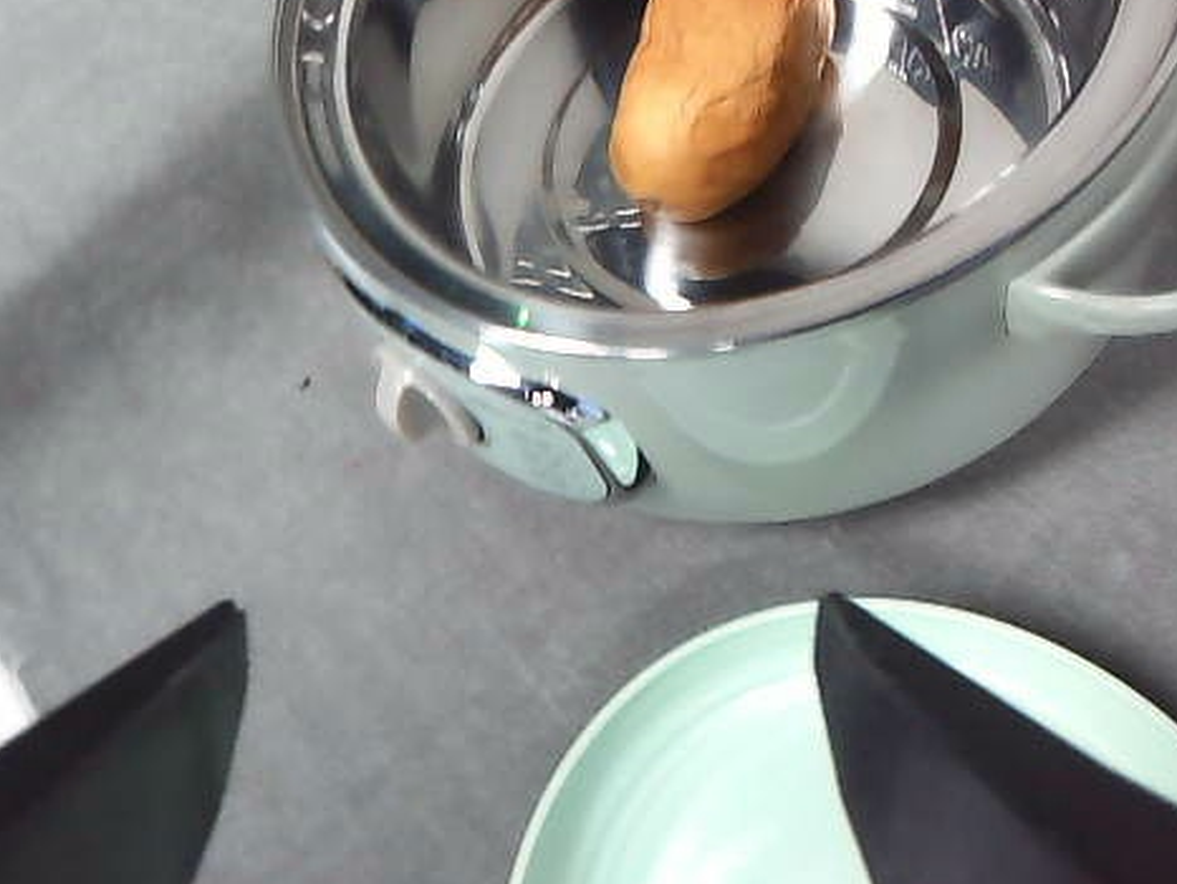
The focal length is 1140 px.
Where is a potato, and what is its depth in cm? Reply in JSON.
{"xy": [721, 87], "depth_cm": 31.8}
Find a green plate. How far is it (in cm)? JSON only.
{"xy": [688, 844], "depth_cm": 32.9}
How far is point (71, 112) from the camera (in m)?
0.545
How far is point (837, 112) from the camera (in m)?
0.378
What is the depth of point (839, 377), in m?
0.261
